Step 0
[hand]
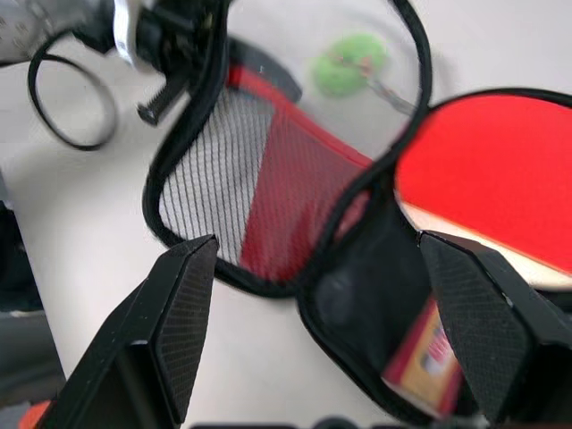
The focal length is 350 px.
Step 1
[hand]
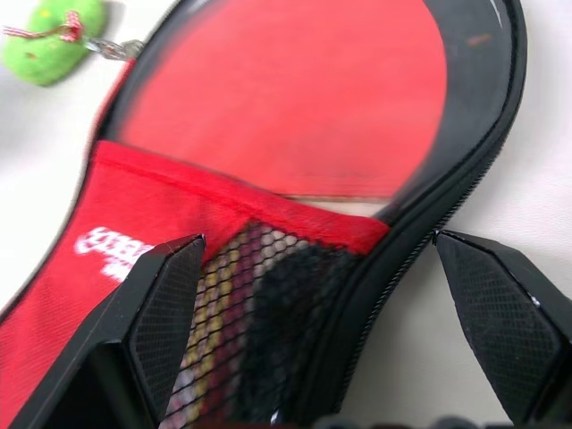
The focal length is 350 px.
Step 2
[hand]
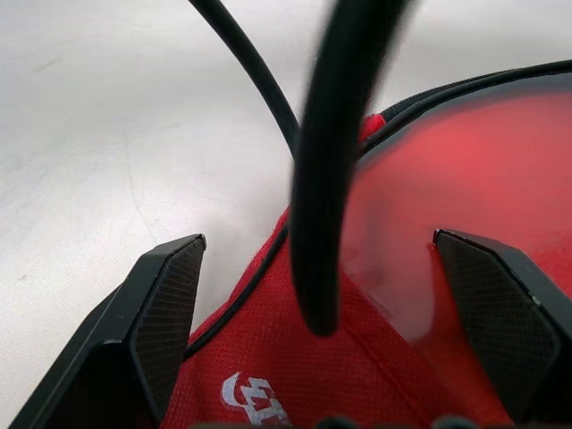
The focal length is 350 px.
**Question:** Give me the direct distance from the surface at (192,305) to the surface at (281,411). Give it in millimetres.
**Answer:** 33 millimetres

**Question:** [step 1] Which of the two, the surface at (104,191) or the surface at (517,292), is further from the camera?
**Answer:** the surface at (104,191)

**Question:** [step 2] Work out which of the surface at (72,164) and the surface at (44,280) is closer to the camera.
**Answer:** the surface at (44,280)

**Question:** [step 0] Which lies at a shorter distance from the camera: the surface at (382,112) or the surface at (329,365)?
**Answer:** the surface at (329,365)

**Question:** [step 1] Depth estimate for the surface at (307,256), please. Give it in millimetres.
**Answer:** 99 millimetres

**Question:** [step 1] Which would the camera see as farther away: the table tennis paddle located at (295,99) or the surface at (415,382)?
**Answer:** the table tennis paddle located at (295,99)

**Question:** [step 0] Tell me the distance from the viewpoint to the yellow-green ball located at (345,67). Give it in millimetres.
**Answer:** 340 millimetres

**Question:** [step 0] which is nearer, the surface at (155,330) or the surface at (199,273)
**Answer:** the surface at (155,330)

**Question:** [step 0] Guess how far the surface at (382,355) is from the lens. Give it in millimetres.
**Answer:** 204 millimetres

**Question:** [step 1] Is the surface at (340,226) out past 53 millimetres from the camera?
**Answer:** yep

